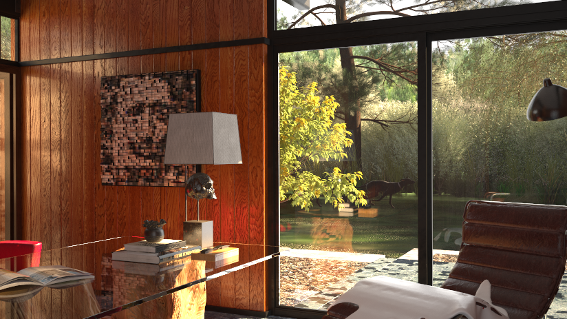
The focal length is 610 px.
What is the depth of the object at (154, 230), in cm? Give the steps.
Endpoints: (153, 220), (153, 242)
Actual span ≈ 11.4 cm
Span in the image = 242 − 220 = 22 px
Distance from the camera = focal length × actual span / span in the image = 610 × 11.4 / 22 = 316.1 cm
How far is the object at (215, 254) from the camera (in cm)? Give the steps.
Endpoints: (191, 256), (238, 251)
Actual span ≈ 23.6 cm
Span in the image = √((238 − 191)² + (256 − 251)²) = 47 px
Distance from the camera = focal length × actual span / span in the image = 610 × 23.6 / 47 = 306.3 cm
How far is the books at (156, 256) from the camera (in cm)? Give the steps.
Endpoints: (111, 258), (198, 252)
Actual span ≈ 43.1 cm
Span in the image = √((198 − 111)² + (258 − 252)²) = 87 px
Distance from the camera = focal length × actual span / span in the image = 610 × 43.1 / 87 = 302.2 cm
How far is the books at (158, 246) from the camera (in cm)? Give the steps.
Endpoints: (124, 248), (186, 244)
Actual span ≈ 31.0 cm
Span in the image = √((186 − 124)² + (248 − 244)²) = 62 px
Distance from the camera = focal length × actual span / span in the image = 610 × 31.0 / 62 = 305.0 cm
